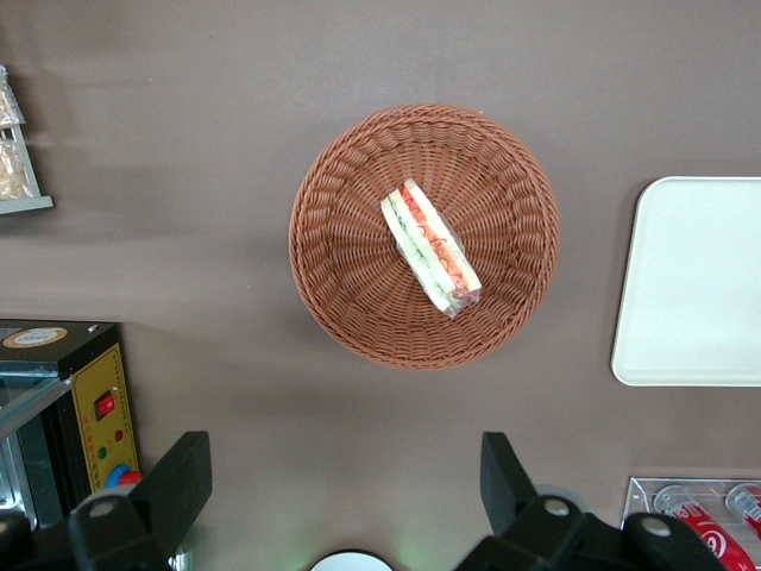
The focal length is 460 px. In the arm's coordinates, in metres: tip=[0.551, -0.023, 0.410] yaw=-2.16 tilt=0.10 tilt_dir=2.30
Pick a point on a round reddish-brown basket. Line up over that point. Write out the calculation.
Round reddish-brown basket: pixel (332, 262)
Spot straight below the gripper: (379, 248)
Gap right in the image ≈ -0.056 m
Gap up in the image ≈ -0.017 m
Image right, in the arm's axes = (cos(yaw), sin(yaw)) = (cos(-2.16), sin(-2.16)) = (-0.556, -0.831)
Image up, in the arm's axes = (-sin(yaw), cos(yaw)) = (0.831, -0.556)
Move = gap right × image right + gap up × image up = -0.056 × (-0.556, -0.831) + (-0.017) × (0.831, -0.556) = (0.017, 0.056) m
New position = tip + move = (0.551, -0.023) + (0.017, 0.056) = (0.568, 0.033) m
Length of the move = √(0.017² + 0.056²) = 0.059 m
Lined up to begin with (within 0.02 m)? 0.059 ≥ 0.02, so no
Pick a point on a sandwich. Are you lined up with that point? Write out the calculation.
Sandwich: pixel (431, 248)
Spot straight below the gripper: (379, 248)
Gap right in the image ≈ 0.055 m
Gap up in the image ≈ 0.014 m
Image right, in the arm's axes = (cos(yaw), sin(yaw)) = (cos(-2.16), sin(-2.16)) = (-0.556, -0.831)
Image up, in the arm's axes = (-sin(yaw), cos(yaw)) = (0.831, -0.556)
Move = gap right × image right + gap up × image up = 0.055 × (-0.556, -0.831) + 0.014 × (0.831, -0.556) = (-0.019, -0.053) m
New position = tip + move = (0.551, -0.023) + (-0.019, -0.053) = (0.532, -0.076) m
Length of the move = √((-0.019)² + (-0.053)²) = 0.056 m
Lined up (within 0.02 m)? 0.056 ≥ 0.02, so no
